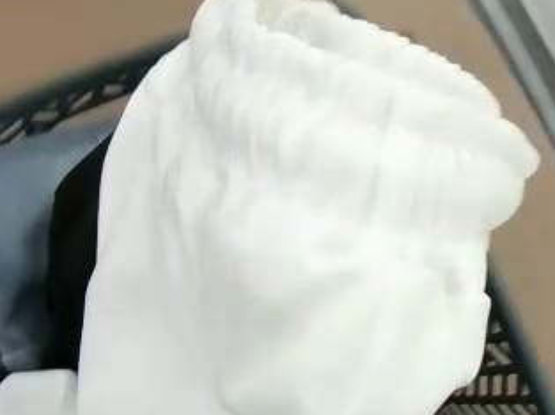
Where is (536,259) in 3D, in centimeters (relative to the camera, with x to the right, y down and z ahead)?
(19.0, 3.6, 44.4)

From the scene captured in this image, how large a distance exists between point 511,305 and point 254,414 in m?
0.191

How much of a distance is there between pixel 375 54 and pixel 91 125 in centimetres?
16.9

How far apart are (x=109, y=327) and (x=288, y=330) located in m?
0.048

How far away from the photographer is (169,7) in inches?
16.24

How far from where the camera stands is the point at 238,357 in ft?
0.421

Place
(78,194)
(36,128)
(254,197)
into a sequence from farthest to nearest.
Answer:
(36,128), (78,194), (254,197)

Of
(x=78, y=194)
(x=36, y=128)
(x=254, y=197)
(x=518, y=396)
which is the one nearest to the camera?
(x=254, y=197)

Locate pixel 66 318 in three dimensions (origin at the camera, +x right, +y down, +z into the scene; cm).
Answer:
(-7.9, 4.1, 23.0)

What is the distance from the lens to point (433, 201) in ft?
0.432

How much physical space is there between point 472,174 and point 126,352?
0.289ft

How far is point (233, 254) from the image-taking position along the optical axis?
12.6cm

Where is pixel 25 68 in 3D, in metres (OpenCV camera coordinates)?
(-0.157, -0.089, 0.376)

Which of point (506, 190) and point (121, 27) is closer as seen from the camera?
point (506, 190)

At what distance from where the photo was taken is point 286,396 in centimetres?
12.5

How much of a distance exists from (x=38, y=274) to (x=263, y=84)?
163 millimetres

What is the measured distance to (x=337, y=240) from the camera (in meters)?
0.125

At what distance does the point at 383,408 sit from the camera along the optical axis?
0.129 meters

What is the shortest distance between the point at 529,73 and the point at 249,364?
169.7cm

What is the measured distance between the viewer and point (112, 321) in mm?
146

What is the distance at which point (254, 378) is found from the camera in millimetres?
127

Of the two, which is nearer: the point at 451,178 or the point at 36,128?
the point at 451,178
